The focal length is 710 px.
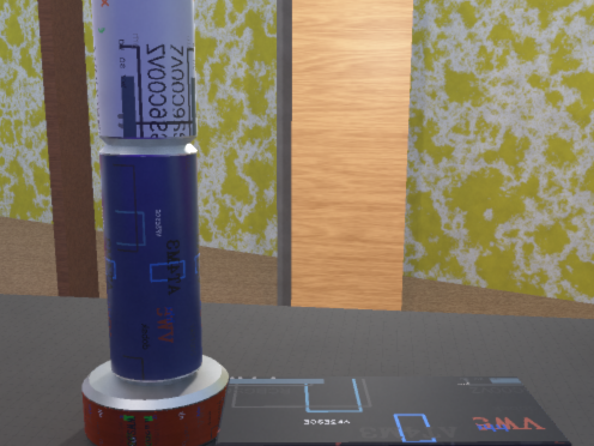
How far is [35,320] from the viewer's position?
630 mm

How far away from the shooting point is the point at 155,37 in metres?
0.365

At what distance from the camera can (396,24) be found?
6.805 ft

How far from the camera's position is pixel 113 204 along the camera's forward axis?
384mm

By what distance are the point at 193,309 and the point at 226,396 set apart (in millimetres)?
125

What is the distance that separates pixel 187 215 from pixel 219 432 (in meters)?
0.163

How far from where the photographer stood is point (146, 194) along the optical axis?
378 millimetres

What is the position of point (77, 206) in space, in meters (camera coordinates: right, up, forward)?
(-0.664, 0.048, 2.167)

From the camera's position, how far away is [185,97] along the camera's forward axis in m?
0.381

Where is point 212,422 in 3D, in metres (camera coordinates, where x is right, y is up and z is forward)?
(-0.048, -0.113, 0.400)

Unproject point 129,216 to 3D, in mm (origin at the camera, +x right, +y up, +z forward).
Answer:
(-89, 3, 380)

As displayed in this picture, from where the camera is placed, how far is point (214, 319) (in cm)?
63.5

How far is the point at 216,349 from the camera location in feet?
1.836

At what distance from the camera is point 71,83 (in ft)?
6.941
